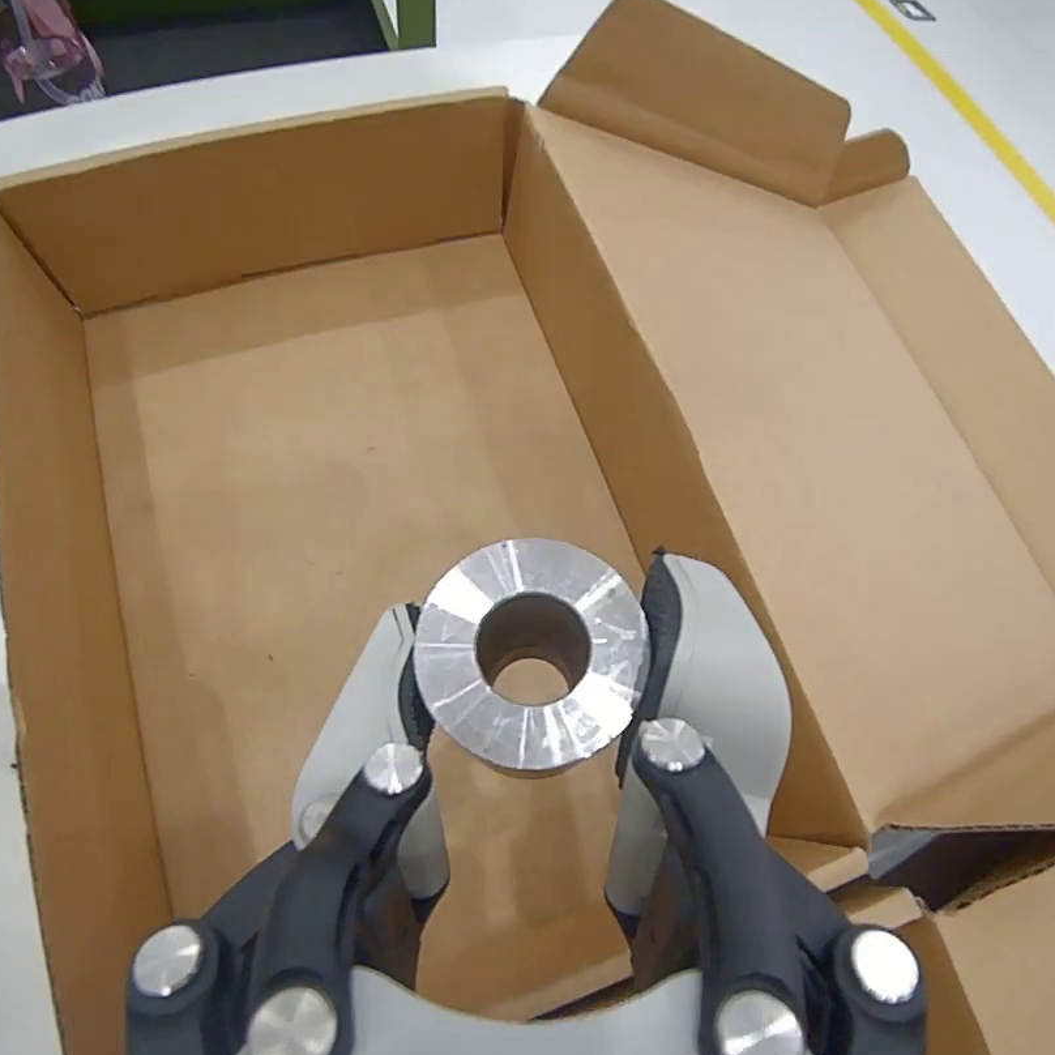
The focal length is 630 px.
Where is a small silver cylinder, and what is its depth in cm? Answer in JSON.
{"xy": [555, 582], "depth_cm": 11.3}
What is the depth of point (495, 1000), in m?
0.16
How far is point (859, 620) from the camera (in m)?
0.21
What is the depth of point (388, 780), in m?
0.09
